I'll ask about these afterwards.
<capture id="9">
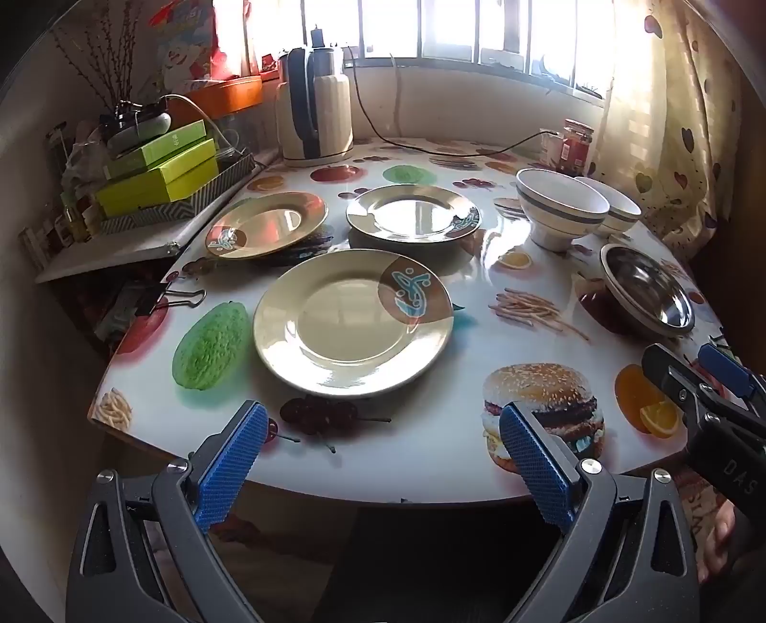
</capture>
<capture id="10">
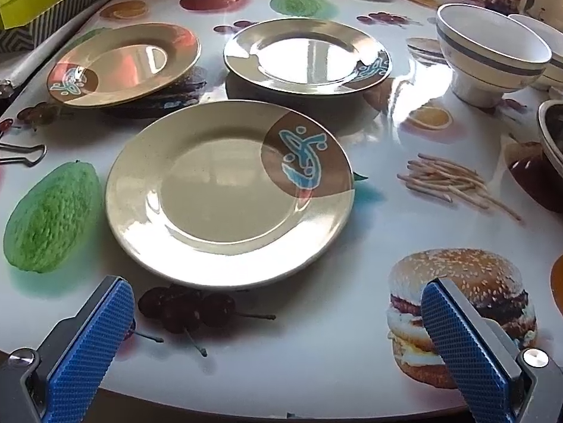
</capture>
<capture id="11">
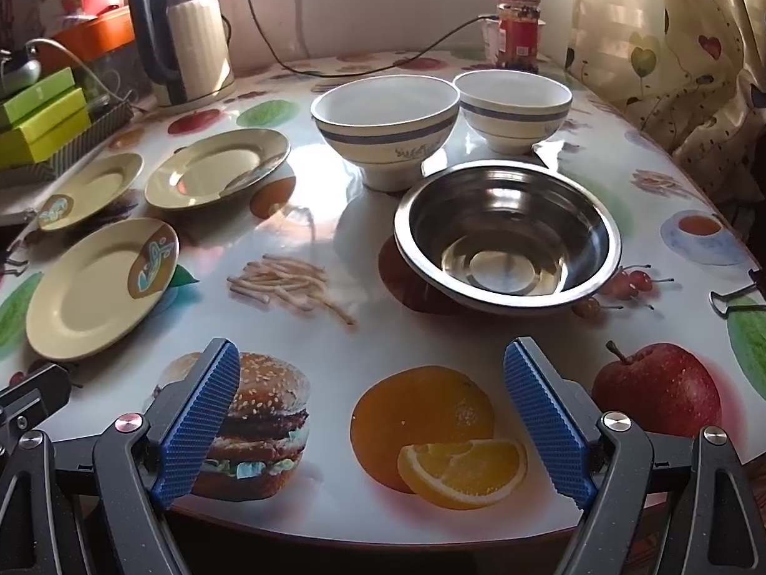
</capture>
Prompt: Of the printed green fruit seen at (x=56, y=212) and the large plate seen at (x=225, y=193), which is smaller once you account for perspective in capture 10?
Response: The printed green fruit.

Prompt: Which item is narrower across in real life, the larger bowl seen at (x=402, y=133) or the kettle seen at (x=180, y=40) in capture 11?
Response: The larger bowl.

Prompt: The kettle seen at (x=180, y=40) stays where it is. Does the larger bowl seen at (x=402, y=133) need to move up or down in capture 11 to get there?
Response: Up.

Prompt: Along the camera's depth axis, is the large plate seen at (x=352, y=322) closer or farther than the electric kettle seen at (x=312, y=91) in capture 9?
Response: Closer.

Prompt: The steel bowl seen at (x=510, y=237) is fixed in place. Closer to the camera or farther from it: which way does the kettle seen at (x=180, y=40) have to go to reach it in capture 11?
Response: Closer.

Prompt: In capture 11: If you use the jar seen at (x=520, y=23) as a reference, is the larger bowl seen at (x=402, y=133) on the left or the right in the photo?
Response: Left.

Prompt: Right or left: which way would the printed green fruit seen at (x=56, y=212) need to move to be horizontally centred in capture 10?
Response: Right.

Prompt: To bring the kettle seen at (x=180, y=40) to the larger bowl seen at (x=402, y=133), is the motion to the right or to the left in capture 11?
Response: Right.

